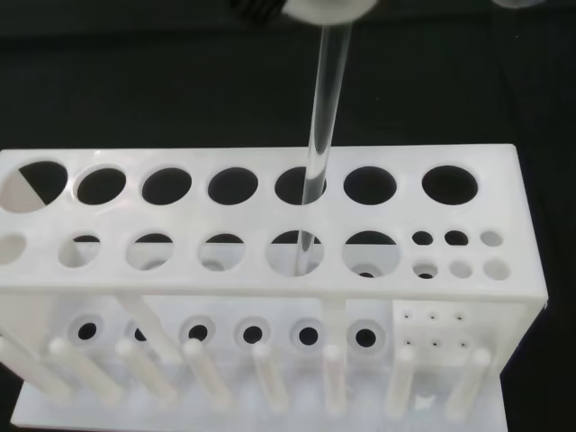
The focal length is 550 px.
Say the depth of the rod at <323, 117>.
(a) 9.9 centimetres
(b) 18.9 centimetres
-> b
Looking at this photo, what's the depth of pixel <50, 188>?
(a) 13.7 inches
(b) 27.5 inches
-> a
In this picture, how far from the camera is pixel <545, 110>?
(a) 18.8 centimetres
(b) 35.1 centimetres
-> b
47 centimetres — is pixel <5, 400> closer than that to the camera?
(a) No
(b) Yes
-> b
